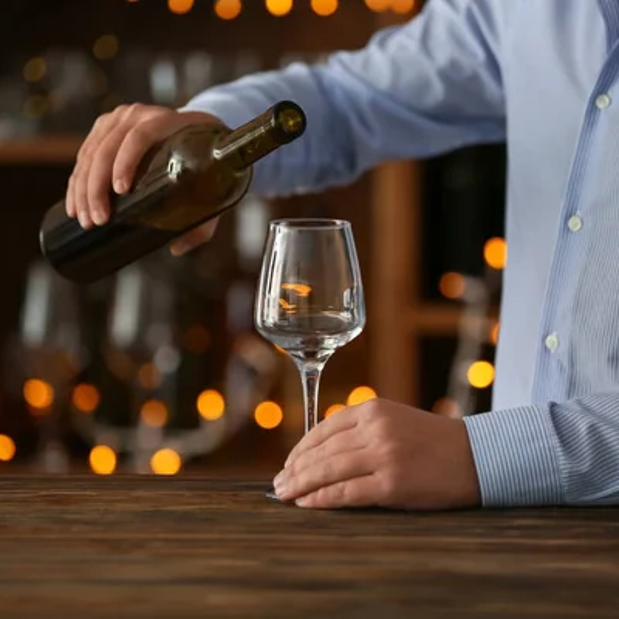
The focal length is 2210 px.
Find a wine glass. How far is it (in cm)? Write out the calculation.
Position in the image: (310, 296)
Endpoints: (307, 432), (310, 218)
Span in pixels = sqrt((310 - 307)^2 + (432 - 218)^2) = 214 px
True span: about 17.7 cm
Depth = focal length * true span / span in pixels = 2210 * 17.7 / 214 = 182.8 cm
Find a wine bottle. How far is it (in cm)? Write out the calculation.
Position in the image: (169, 194)
Endpoints: (51, 265), (302, 110)
Span in pixels = sqrt((302 - 51)^2 + (265 - 110)^2) = 295 px
True span: about 27.2 cm
Depth = focal length * true span / span in pixels = 2210 * 27.2 / 295 = 203.8 cm
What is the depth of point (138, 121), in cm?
204.0
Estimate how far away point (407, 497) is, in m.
1.764
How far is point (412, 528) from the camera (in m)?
1.721
